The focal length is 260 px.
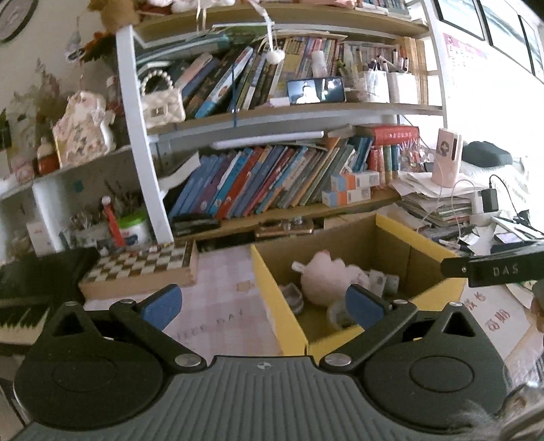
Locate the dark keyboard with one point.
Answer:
(29, 299)

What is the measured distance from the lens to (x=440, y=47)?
571 mm

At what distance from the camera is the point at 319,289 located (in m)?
0.37

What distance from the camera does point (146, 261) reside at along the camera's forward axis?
1.724 feet

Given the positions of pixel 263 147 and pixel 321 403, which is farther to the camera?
pixel 263 147

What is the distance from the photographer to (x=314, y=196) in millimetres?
755

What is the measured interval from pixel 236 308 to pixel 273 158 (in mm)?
427

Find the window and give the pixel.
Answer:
(504,51)

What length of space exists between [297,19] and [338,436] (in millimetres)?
816

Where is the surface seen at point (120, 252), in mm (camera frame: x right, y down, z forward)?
(-397, 84, 581)

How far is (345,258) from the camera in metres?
0.43

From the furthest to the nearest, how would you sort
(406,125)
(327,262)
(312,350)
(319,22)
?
(406,125), (319,22), (327,262), (312,350)

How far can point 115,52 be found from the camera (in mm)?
559

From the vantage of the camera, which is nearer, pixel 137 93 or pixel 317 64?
pixel 137 93

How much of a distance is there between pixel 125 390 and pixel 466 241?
2.156ft

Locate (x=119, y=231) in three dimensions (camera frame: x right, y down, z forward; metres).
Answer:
(-0.428, 0.029, 0.626)

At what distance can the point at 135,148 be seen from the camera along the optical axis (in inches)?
20.31

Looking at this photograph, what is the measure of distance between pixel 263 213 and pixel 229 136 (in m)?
0.26

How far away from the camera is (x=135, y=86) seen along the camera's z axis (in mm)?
467
